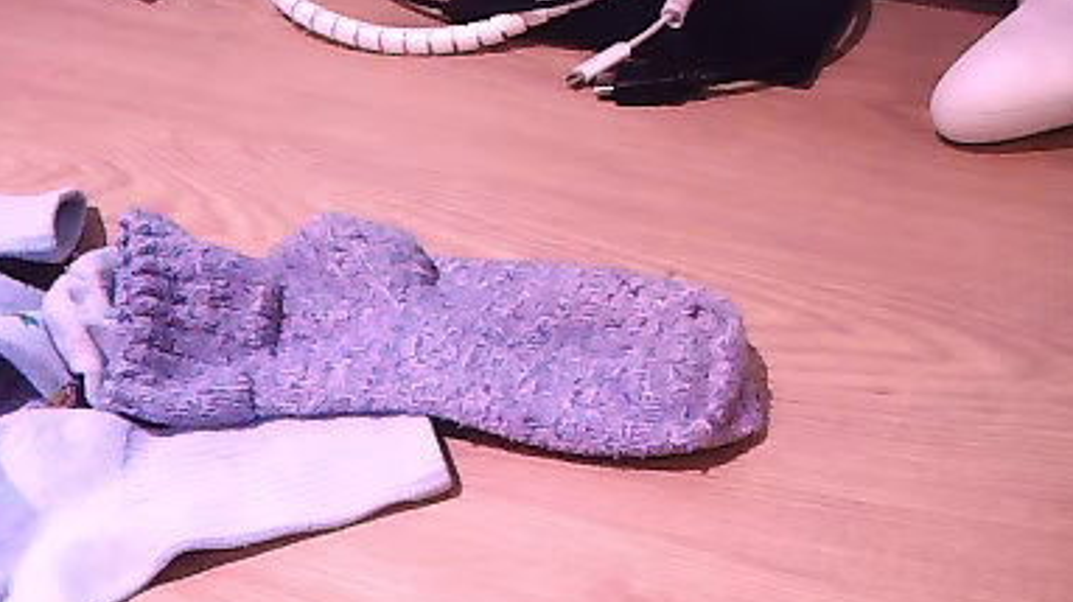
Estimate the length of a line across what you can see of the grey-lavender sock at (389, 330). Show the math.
Real size: about 20.8 cm
Edges: (114, 311), (751, 356)
Size in pixels = sqrt((751 - 114)^2 + (356 - 311)^2) = 639 px
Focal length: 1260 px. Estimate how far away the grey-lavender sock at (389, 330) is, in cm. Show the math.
Depth = focal length * real size / size in pixels = 1260 * 20.8 / 639 = 41.0 cm
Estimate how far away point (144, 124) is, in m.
0.558
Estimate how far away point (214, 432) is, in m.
0.423
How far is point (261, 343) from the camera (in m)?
0.438
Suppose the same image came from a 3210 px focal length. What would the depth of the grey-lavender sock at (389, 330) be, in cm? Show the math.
Depth = focal length * real size / size in pixels = 3210 * 20.8 / 639 = 104.5 cm
